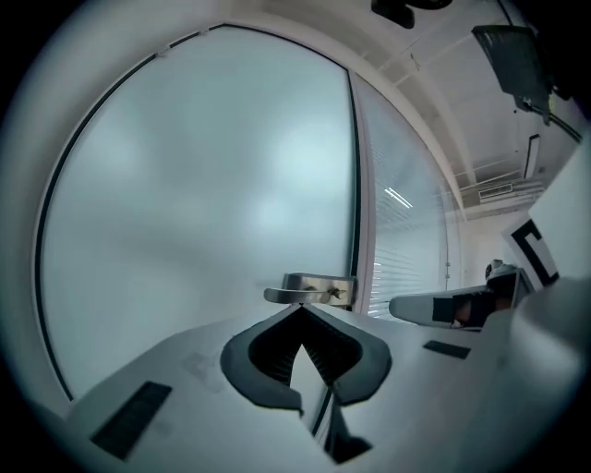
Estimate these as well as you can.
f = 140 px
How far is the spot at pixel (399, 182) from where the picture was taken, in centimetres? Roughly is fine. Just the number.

50

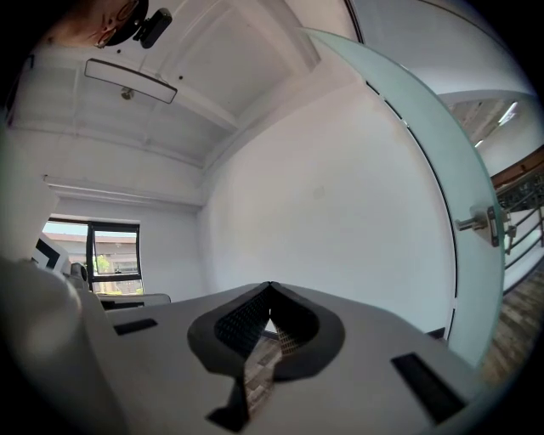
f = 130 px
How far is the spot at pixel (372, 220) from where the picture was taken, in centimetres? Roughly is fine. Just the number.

78

